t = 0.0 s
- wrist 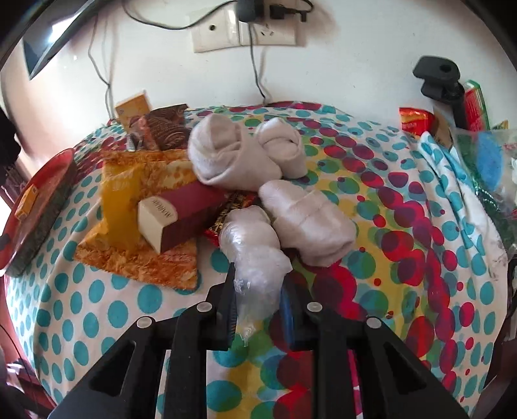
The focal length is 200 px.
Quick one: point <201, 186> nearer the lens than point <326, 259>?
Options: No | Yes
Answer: No
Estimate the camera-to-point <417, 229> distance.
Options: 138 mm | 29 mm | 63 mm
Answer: 138 mm
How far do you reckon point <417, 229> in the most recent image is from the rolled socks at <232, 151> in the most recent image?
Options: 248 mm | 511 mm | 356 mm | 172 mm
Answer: 172 mm
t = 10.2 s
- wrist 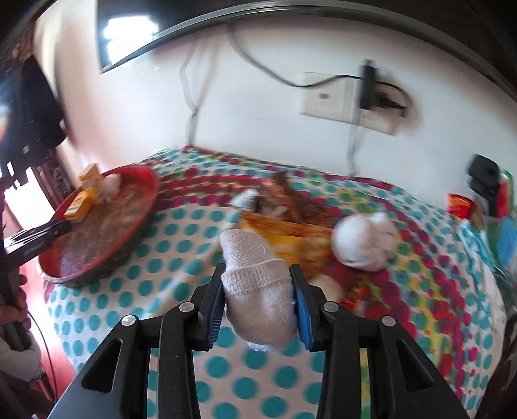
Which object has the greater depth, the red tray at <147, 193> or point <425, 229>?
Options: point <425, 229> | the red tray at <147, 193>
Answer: the red tray at <147, 193>
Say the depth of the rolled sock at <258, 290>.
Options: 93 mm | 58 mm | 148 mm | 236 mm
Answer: 93 mm
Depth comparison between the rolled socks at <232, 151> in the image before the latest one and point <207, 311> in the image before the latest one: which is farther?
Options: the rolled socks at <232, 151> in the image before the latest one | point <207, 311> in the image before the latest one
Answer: the rolled socks at <232, 151> in the image before the latest one
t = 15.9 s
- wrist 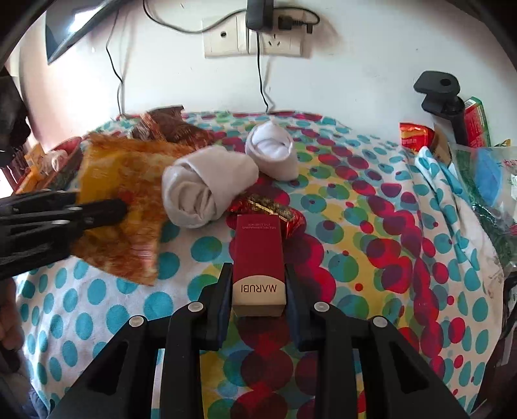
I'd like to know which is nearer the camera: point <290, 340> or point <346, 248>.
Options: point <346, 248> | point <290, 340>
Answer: point <290, 340>
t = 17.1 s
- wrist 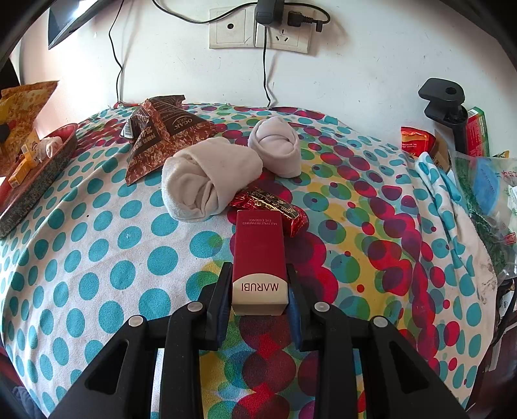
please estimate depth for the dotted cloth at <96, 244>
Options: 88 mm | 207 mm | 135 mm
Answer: 135 mm
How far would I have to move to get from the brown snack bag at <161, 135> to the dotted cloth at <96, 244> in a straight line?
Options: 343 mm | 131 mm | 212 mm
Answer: 131 mm
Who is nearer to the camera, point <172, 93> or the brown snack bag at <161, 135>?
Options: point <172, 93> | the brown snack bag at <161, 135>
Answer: the brown snack bag at <161, 135>
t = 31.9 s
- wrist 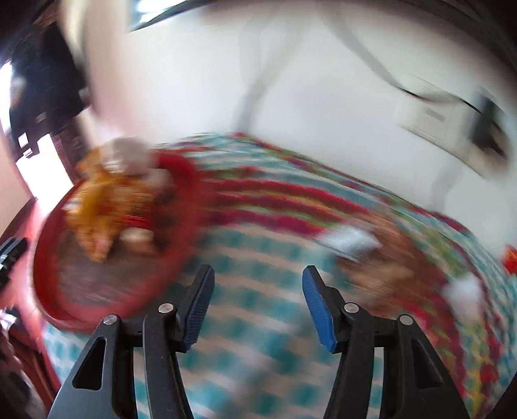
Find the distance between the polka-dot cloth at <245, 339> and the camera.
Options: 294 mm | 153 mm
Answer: 153 mm
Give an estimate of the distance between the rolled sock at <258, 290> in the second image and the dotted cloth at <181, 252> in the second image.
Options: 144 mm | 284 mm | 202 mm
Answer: 202 mm
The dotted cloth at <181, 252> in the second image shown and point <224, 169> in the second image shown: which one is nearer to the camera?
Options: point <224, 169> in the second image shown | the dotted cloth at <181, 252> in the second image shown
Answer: the dotted cloth at <181, 252> in the second image shown
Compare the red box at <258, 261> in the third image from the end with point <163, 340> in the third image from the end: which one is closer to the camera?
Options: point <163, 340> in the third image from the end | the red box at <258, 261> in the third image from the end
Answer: point <163, 340> in the third image from the end
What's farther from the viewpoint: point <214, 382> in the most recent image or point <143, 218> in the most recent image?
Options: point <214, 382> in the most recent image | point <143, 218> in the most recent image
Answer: point <143, 218> in the most recent image
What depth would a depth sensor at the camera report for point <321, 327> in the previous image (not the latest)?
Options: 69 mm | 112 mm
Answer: 69 mm
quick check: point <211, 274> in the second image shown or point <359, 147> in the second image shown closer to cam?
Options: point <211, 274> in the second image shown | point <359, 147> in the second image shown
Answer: point <211, 274> in the second image shown
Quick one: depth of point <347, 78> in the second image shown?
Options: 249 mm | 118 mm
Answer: 249 mm
